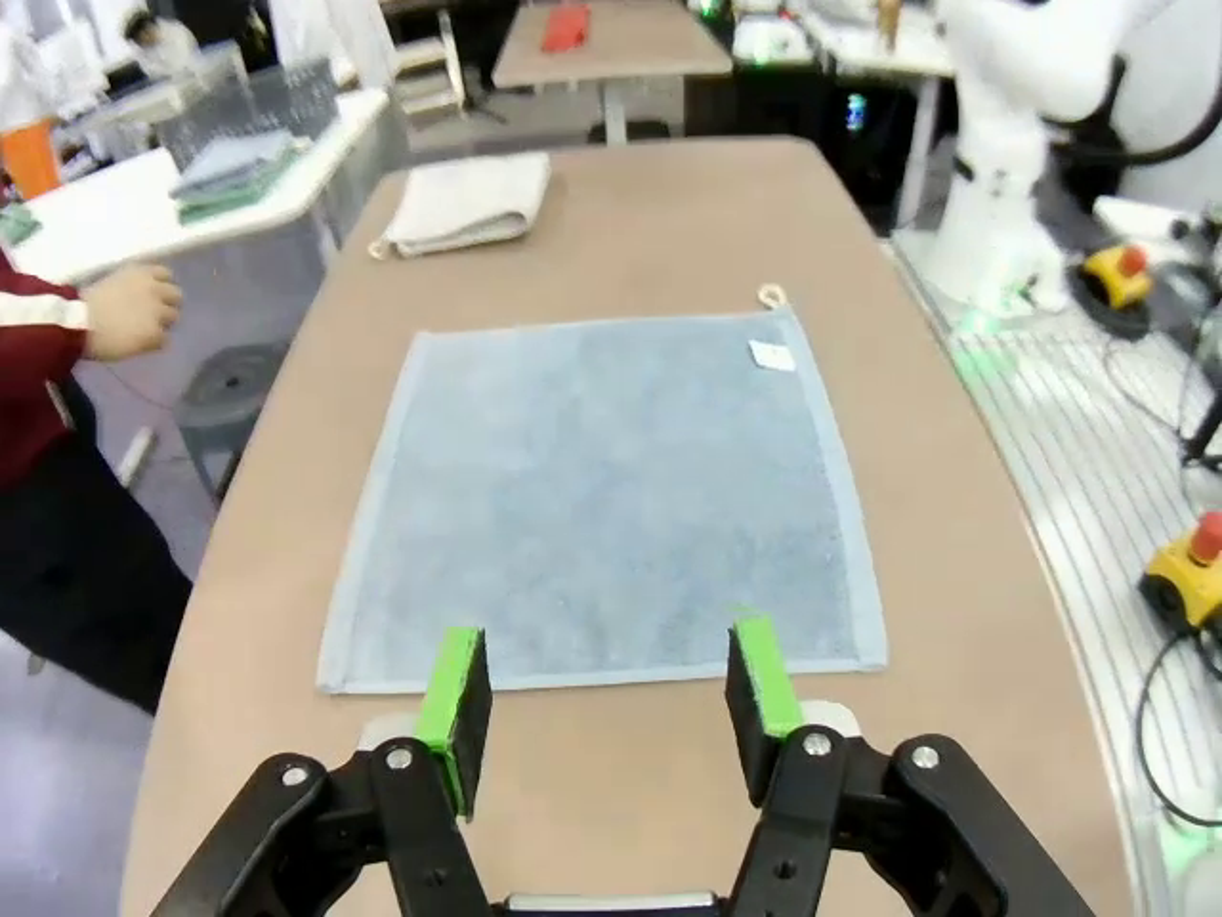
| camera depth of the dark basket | 97.7 centimetres |
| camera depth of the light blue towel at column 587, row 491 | 47.2 centimetres |
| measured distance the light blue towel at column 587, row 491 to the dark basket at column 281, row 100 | 98.7 centimetres |
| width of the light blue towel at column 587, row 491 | 35.0 centimetres |
